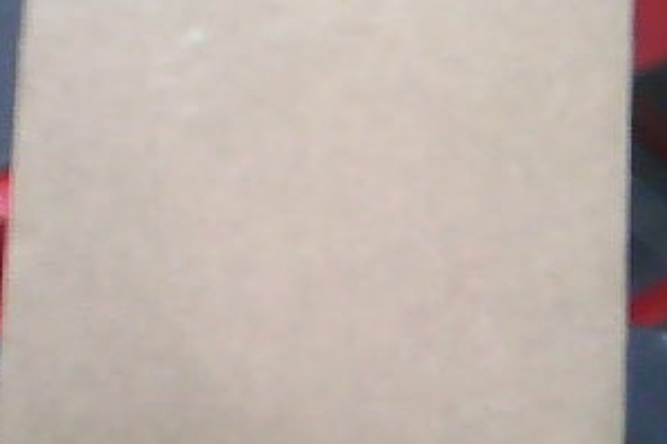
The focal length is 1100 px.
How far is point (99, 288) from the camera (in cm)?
8.2
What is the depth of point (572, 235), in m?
0.083
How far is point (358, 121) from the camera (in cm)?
8.4
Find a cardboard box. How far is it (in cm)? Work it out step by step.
Location: (311, 121)
Opposite edges: (16, 136), (627, 149)
Size in pixels = √((627 - 16)² + (149 - 136)²) = 611 px
Actual size ≈ 4.7 cm
Depth = focal length · actual size / size in pixels = 1100 · 4.7 / 611 = 8.5 cm
